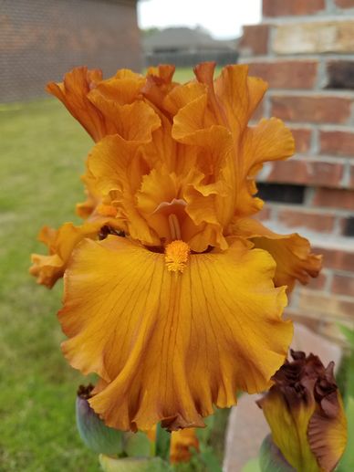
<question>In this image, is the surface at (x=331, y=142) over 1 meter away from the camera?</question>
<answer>yes</answer>
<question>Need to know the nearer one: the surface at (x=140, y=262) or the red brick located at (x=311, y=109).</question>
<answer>the surface at (x=140, y=262)</answer>
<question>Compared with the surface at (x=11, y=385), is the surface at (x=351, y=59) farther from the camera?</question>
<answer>no</answer>
